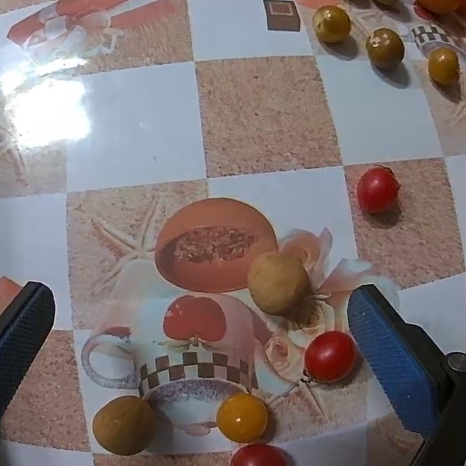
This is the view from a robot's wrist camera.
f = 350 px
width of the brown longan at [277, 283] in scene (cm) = 2.4
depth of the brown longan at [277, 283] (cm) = 12.7
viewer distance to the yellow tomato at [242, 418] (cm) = 11.7
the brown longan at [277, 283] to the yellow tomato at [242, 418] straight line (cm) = 5.7
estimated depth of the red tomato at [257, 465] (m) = 0.109
